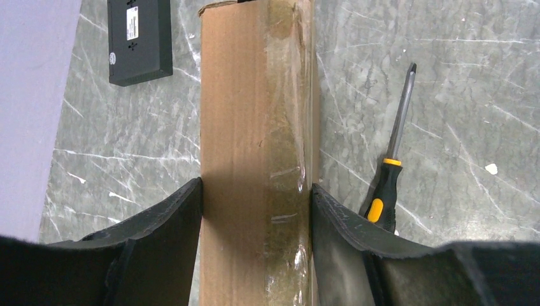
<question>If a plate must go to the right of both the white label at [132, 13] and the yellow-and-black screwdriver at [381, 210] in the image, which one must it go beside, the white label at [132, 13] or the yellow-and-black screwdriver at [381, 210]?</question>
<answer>the yellow-and-black screwdriver</answer>
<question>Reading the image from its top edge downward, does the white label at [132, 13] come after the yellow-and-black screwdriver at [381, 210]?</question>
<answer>no</answer>
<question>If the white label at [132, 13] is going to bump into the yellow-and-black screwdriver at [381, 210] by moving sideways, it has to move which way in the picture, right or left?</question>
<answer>right</answer>
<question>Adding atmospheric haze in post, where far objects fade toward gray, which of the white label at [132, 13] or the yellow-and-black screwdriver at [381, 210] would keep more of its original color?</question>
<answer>the yellow-and-black screwdriver</answer>
